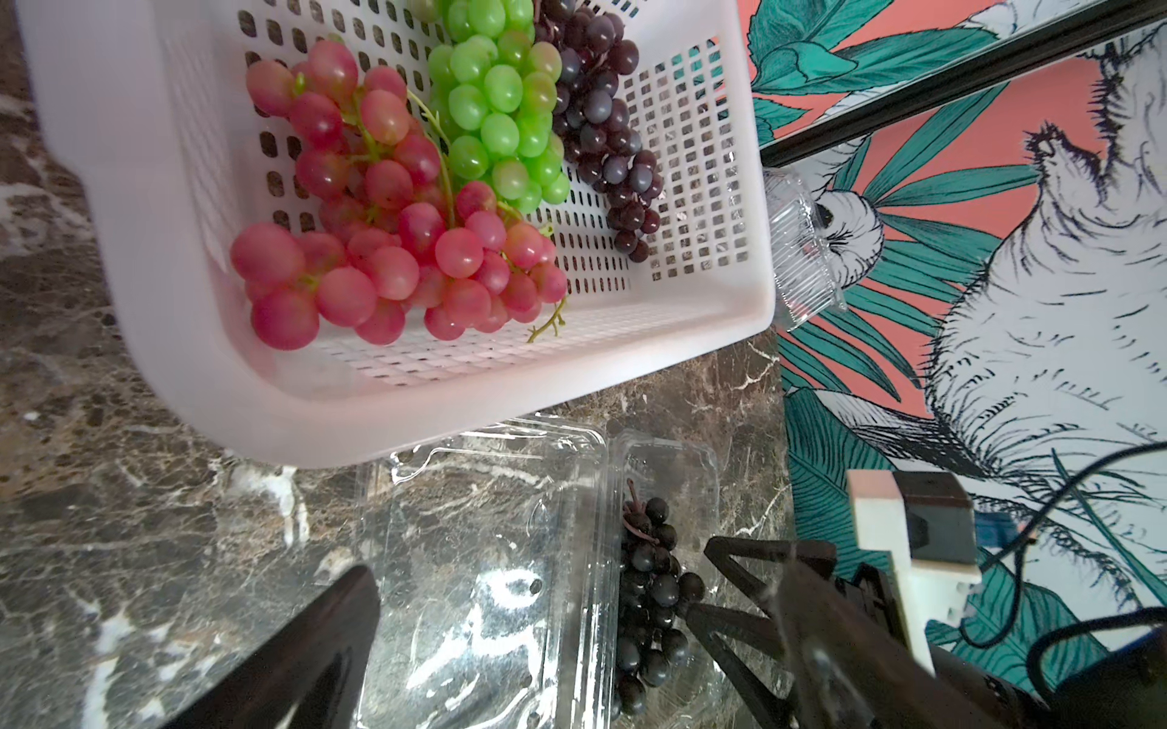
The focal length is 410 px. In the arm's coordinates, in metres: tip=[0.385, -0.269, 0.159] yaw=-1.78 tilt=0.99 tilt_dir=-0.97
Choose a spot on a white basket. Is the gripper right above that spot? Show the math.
White basket: pixel (152, 123)
Where the gripper would land: (354, 510)
Gap right in the image ≈ -0.080 m
Gap up in the image ≈ 0.086 m
Image right, in the arm's axes = (cos(yaw), sin(yaw)) = (cos(-1.78), sin(-1.78)) = (-0.208, -0.978)
Image up, in the arm's axes = (-sin(yaw), cos(yaw)) = (0.978, -0.208)
Move = gap right * image right + gap up * image up = -0.080 * (-0.208, -0.978) + 0.086 * (0.978, -0.208) = (0.101, 0.060) m
New position = tip + move = (0.385, -0.269) + (0.101, 0.060) = (0.486, -0.209) m
Length of the move = sqrt(0.101^2 + 0.060^2) = 0.117 m
Lined up (within 0.02 m)? 0.117 >= 0.02, so no
